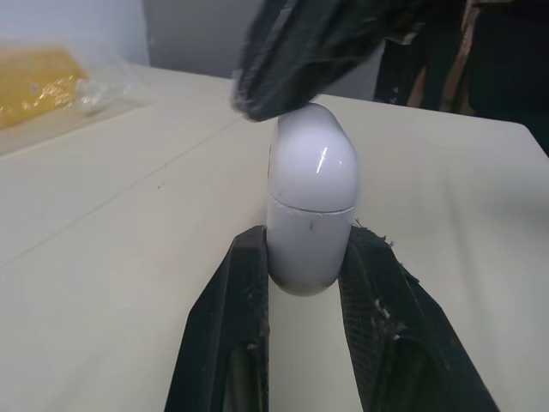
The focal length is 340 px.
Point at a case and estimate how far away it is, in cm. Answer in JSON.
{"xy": [310, 211], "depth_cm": 7.0}
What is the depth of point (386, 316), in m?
0.061
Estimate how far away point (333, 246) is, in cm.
7.5
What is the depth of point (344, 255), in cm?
8.0
